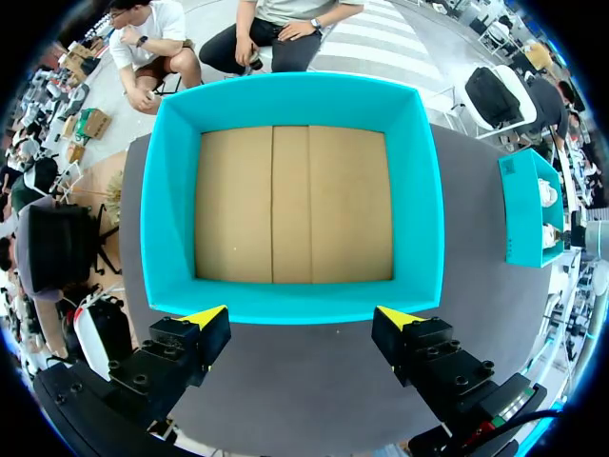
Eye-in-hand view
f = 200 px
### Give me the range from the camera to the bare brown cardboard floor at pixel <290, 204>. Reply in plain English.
33.1 centimeters, roughly.

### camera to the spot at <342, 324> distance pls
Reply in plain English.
Approximately 33.8 centimeters.

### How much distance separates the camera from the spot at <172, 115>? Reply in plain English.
About 22.4 centimeters from the camera.

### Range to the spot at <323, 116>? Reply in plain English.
Looks like 29.8 centimeters.

